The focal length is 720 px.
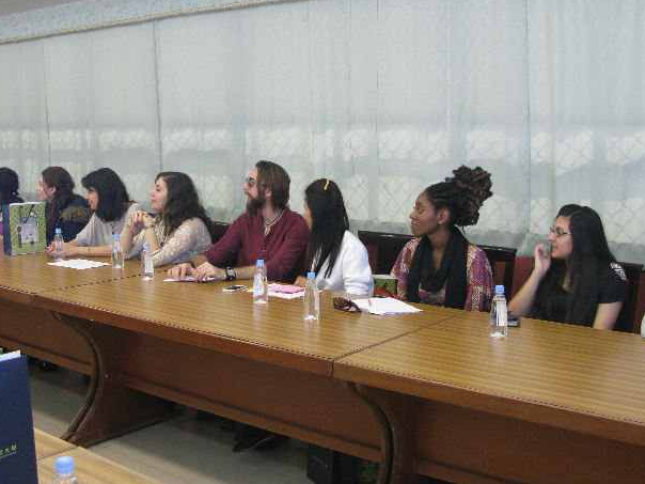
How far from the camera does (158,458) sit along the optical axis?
3.11 metres

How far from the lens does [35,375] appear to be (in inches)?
167

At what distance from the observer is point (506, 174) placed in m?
3.78

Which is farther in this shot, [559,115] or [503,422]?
[559,115]

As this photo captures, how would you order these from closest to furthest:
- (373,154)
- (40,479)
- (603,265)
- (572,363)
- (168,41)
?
1. (40,479)
2. (572,363)
3. (603,265)
4. (373,154)
5. (168,41)

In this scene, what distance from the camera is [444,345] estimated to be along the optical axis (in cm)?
230

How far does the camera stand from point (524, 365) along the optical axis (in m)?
2.08

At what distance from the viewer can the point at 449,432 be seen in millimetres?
2329

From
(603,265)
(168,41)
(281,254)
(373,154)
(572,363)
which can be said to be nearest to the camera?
(572,363)

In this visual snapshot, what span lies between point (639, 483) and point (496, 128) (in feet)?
7.20

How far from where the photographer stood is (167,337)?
2.58 metres

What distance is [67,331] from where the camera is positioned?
3.61 m

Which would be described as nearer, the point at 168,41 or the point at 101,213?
the point at 101,213

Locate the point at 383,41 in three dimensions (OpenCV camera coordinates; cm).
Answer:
(35, -116, 414)

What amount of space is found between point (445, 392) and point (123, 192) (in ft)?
9.78

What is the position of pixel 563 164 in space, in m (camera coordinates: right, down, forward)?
(1.20, -0.39, 3.61)

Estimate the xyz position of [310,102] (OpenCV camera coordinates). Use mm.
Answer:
(-78, -881, 4520)

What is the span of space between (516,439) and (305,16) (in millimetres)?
3094

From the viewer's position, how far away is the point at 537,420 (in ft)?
5.84

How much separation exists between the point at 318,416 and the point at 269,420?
25cm

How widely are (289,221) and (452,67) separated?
123 cm

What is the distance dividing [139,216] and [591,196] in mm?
2371

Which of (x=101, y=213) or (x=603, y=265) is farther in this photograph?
(x=101, y=213)
